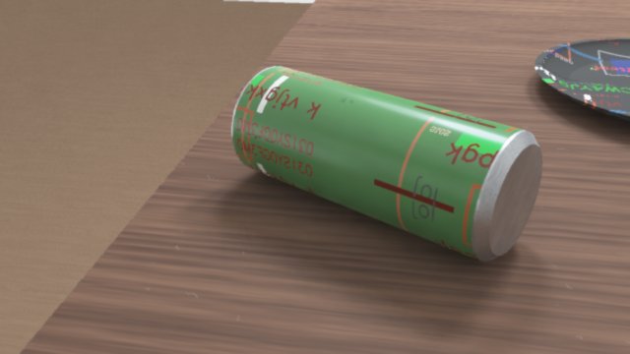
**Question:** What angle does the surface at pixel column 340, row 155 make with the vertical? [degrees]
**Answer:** 18

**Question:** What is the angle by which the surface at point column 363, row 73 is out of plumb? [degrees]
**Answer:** 90

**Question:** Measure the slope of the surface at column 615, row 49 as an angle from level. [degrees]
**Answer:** 27

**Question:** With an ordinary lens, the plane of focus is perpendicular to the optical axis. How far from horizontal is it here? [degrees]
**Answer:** 62

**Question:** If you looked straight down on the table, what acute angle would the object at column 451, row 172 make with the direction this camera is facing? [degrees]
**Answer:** 50

